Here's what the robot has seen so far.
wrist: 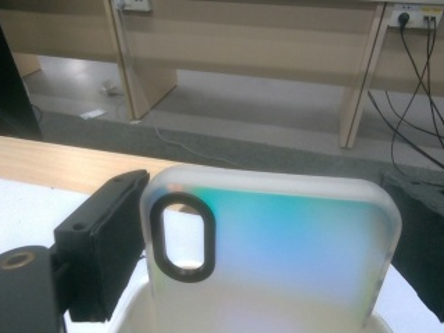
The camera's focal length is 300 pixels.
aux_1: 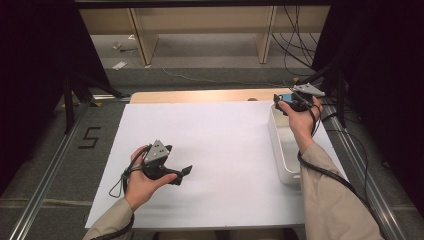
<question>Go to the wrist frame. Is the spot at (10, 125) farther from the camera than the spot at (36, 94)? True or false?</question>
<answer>False.</answer>
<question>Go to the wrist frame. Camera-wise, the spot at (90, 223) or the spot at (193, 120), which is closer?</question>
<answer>The spot at (90, 223).</answer>
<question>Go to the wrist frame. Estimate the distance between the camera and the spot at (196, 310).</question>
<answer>8.5 centimeters.</answer>
